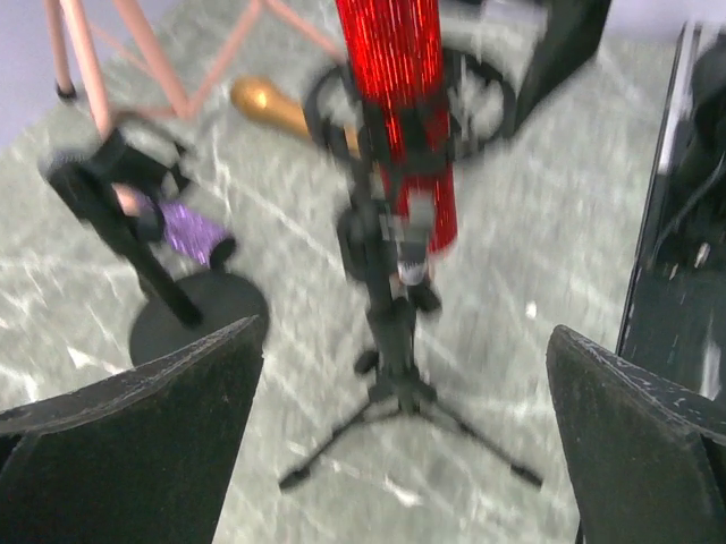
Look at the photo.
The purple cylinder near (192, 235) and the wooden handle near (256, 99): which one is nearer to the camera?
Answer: purple cylinder
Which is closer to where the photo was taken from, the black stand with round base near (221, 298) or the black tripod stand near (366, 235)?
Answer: black tripod stand
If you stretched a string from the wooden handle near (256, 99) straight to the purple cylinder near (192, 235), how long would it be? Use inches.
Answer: 7.3
